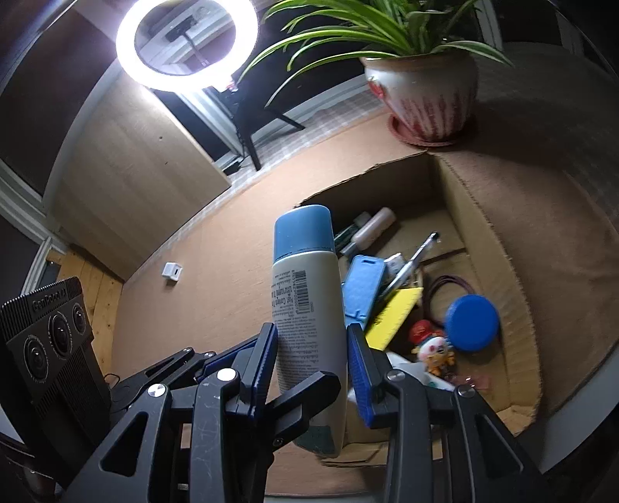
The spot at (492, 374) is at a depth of 6 in.
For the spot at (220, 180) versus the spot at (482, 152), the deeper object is the spot at (220, 180).
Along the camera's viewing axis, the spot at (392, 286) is 8 in out.
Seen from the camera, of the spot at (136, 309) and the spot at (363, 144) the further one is the spot at (136, 309).
